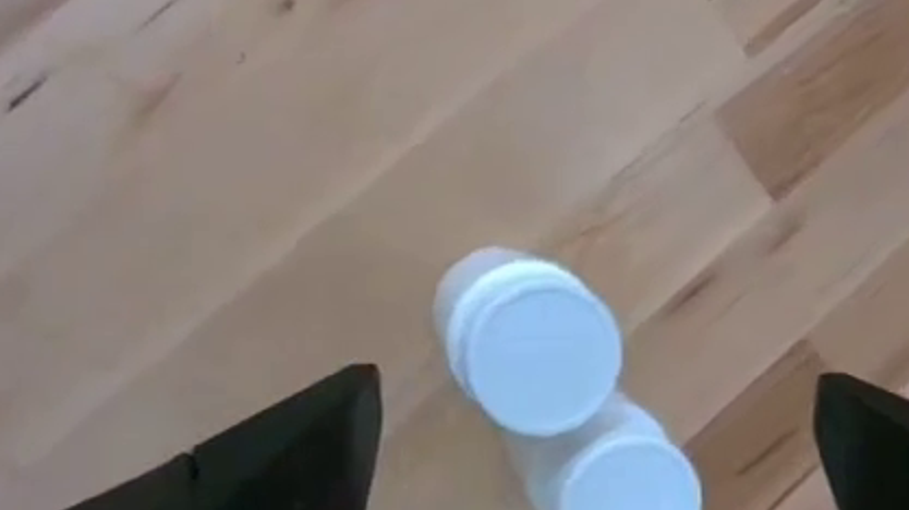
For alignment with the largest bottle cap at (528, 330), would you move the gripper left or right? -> left
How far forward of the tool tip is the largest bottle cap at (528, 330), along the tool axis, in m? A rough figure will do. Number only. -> 0.04
